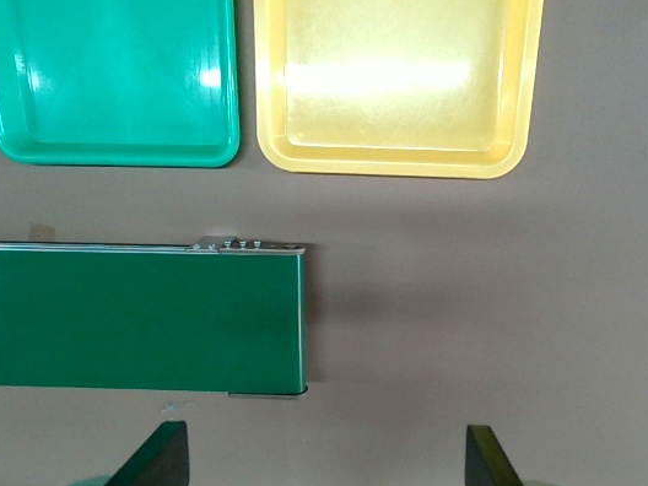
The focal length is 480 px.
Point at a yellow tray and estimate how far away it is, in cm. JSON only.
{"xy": [389, 162], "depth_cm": 47.7}
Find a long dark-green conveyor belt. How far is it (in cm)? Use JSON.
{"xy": [133, 319], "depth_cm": 47.6}
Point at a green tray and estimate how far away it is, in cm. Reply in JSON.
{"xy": [115, 155], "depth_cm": 48.2}
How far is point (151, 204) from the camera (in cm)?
51.6
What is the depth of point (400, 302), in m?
0.538
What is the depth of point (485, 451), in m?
0.128
